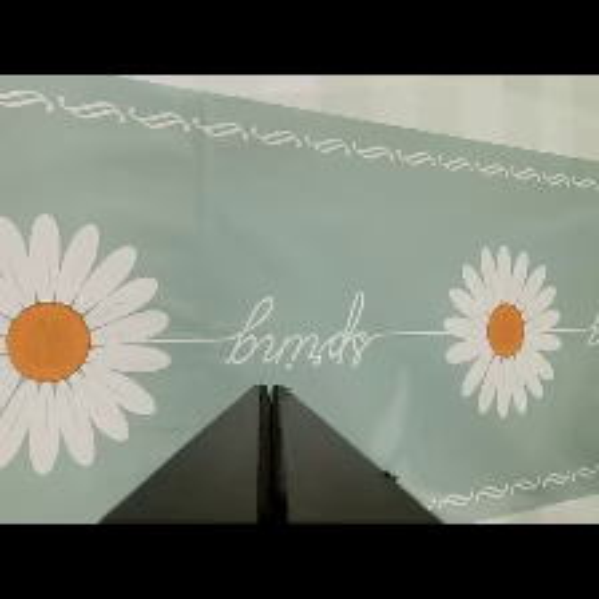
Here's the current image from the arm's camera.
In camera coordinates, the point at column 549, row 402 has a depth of 487 mm.
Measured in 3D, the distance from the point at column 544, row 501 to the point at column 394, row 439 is 157 mm.
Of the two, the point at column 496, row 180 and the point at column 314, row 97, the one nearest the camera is the point at column 314, row 97.
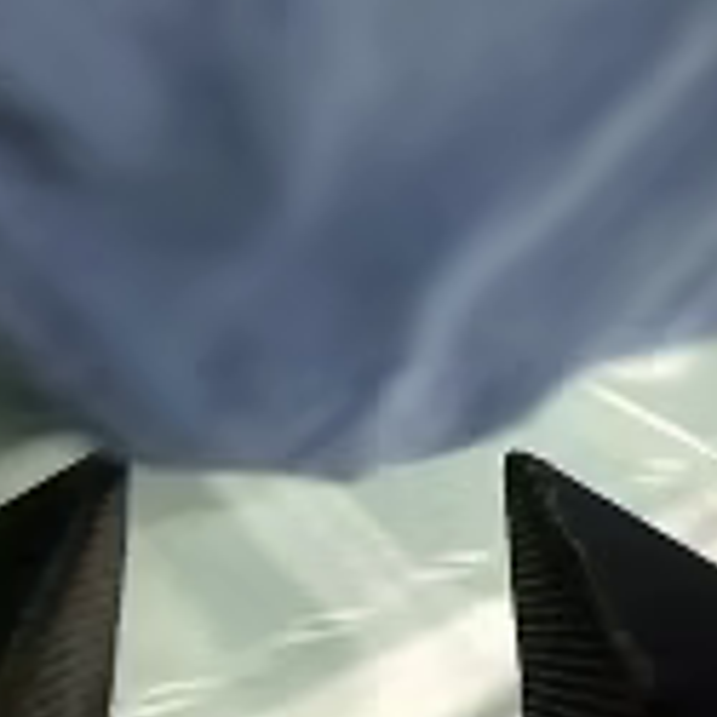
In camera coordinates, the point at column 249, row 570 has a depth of 228 mm.
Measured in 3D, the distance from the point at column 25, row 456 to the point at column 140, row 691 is 67 mm.
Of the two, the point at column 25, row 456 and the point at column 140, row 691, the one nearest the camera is the point at column 25, row 456.
